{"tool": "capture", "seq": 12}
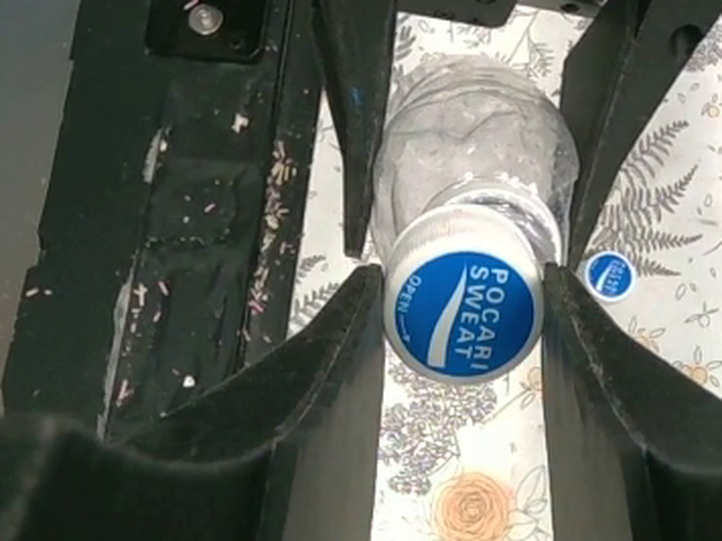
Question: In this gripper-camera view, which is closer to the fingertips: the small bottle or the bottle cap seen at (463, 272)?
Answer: the bottle cap

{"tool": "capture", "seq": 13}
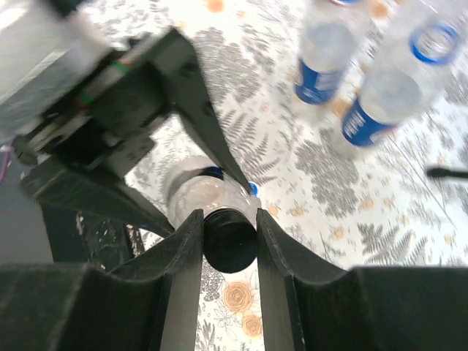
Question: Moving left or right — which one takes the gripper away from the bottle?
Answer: left

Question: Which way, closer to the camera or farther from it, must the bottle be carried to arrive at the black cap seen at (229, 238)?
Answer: closer

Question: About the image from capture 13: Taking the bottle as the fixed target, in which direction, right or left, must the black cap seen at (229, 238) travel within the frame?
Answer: right

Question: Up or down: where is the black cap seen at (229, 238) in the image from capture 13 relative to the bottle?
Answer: down

